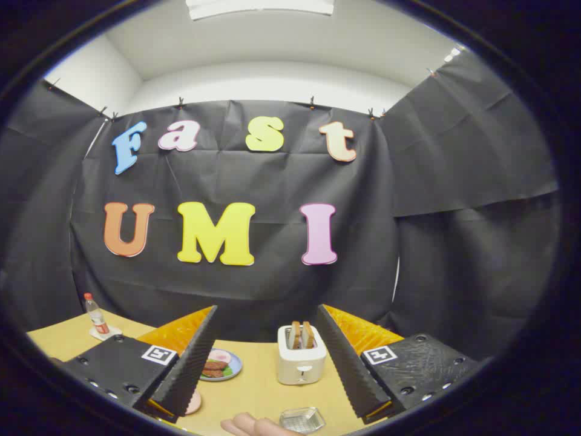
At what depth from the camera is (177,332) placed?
81 mm

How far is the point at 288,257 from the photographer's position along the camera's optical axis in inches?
32.33

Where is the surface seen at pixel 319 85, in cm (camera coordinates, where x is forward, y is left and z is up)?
(96.7, -21.0, 98.2)

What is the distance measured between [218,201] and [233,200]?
0.070m

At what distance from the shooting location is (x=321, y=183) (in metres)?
0.899

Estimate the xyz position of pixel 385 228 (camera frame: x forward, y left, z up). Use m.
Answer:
(0.875, -0.465, -0.057)

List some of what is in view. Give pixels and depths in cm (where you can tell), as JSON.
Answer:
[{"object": "white toaster", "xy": [301, 356], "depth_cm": 35.5}, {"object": "small wire holder", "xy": [302, 419]}, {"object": "bench", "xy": [257, 387]}, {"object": "bottle", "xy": [96, 313]}]

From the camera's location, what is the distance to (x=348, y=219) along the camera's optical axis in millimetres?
879

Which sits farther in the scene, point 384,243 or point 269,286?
point 384,243

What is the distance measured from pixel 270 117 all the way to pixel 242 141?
0.220 meters

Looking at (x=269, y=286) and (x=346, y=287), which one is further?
(x=346, y=287)

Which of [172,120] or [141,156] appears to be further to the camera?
[172,120]

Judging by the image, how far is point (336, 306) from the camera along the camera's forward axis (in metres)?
0.829

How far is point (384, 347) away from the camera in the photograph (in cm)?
6.4

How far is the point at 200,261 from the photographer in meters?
0.754

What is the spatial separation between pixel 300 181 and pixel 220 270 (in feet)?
1.884

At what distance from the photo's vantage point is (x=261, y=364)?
46.9 centimetres

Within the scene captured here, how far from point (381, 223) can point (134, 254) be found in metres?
1.197
